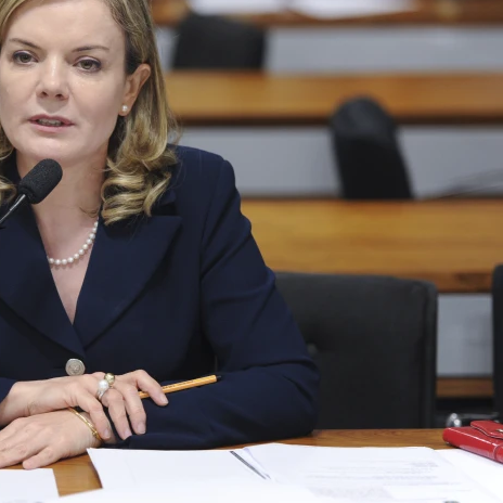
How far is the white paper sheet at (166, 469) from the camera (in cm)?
303.5
